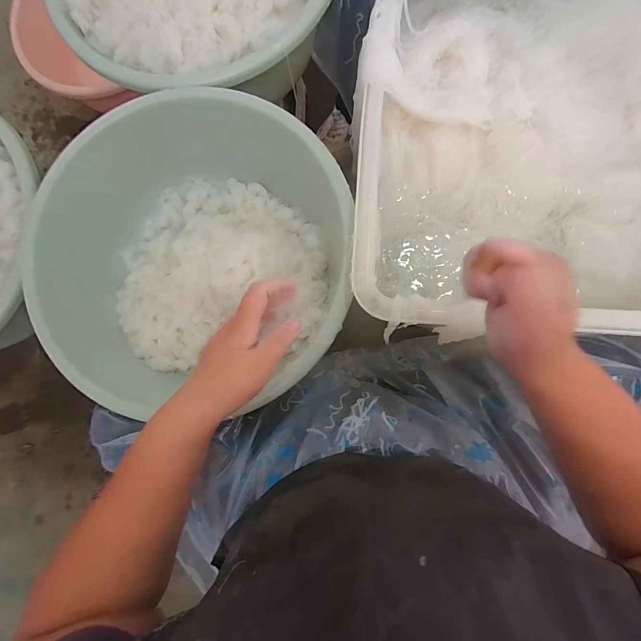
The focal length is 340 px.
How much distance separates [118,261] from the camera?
608mm

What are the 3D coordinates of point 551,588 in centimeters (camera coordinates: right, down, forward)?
(11.9, 13.8, 17.5)

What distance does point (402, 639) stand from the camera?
0.516ft

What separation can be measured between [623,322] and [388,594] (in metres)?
0.404

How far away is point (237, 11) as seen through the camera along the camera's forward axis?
514 millimetres

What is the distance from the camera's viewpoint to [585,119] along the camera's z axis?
491 mm

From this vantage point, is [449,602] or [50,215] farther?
[50,215]

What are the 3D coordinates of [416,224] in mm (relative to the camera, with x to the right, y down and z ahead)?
(146, -146, 516)

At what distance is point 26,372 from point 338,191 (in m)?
0.999

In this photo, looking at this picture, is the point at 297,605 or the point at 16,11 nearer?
the point at 297,605

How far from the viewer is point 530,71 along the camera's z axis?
0.503 m

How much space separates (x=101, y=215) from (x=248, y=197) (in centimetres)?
24.4

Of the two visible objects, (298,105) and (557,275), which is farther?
(298,105)

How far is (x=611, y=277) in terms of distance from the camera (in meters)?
0.482

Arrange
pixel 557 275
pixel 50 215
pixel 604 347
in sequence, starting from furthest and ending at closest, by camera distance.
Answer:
pixel 50 215, pixel 604 347, pixel 557 275

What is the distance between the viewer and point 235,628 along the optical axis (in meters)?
0.183

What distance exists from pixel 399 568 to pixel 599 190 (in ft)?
1.870

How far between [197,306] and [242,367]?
0.311m

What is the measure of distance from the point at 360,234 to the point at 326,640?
1.209 feet

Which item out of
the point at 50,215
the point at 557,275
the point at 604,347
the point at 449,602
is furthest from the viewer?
the point at 50,215

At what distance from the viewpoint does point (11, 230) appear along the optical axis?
20.08 inches

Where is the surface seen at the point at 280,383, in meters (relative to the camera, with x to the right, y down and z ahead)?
(-0.052, 0.082, 0.444)

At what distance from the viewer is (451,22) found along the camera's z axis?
530 millimetres
